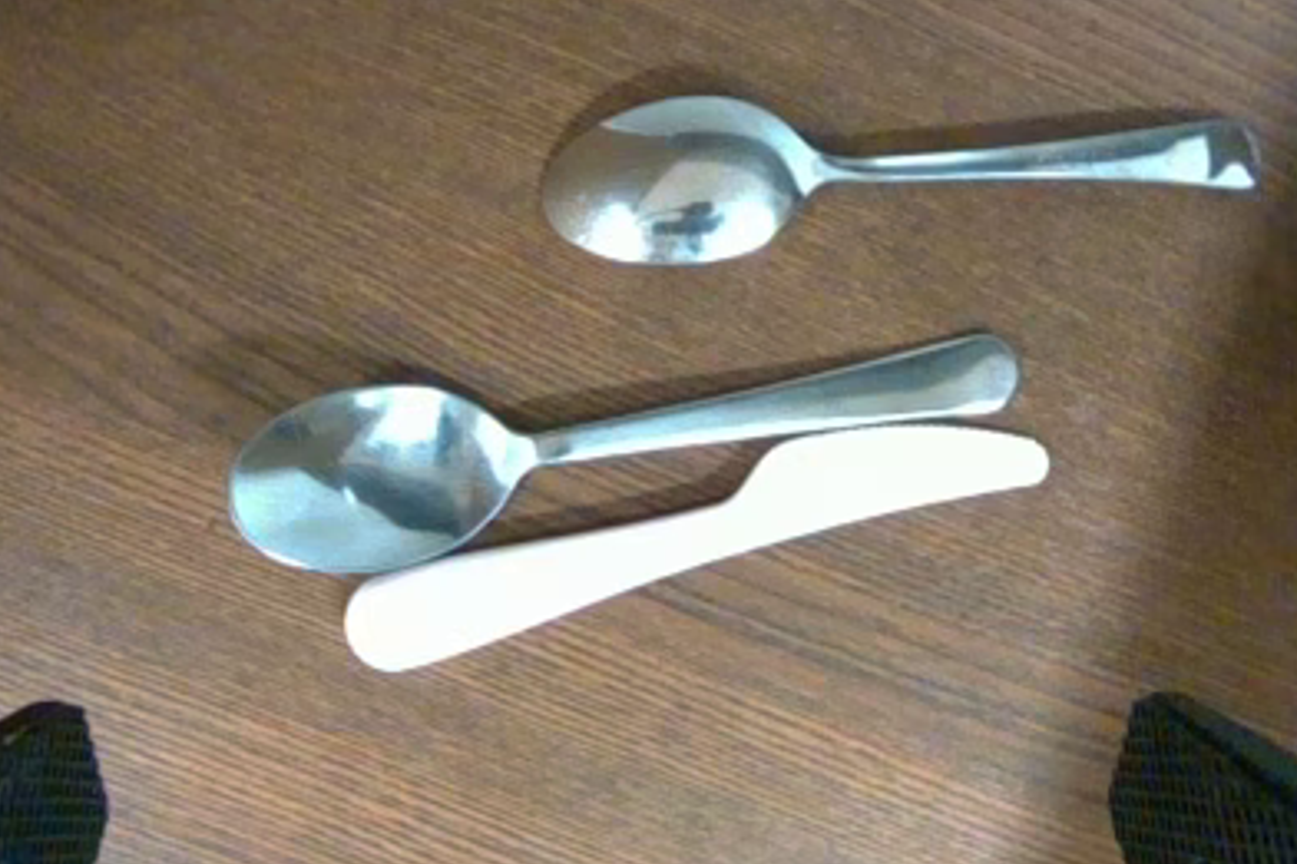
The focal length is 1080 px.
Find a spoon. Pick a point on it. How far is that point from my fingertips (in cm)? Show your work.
Where the fingertips would meet: at (607, 758), depth ≈ 9.5 cm
Spoon: at (683, 180), depth ≈ 26.5 cm
Forward = object depth - fingertip depth = 26.5 - 9.5 = 17.0 cm
Right of the fingertips ≈ 1.7 cm
Down from the fingertips ≈ -8.2 cm
Straight-line distance = √(forward² + right² + down²) = √(17.0² + 1.7² + (-8.2)²) = 19.0 cm
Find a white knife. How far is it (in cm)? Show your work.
Position in the image: (431, 610)
Edges: (345, 630), (1005, 434)
Size in the image = √((1005 - 345)² + (630 - 434)²) = 688 px
Physical size ≈ 16.8 cm
Distance from the camera = focal length · physical size / size in the image = 1080 · 16.8 / 688 = 26.4 cm
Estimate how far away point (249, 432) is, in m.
0.257
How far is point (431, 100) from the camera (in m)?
0.271
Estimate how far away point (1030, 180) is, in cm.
28.3
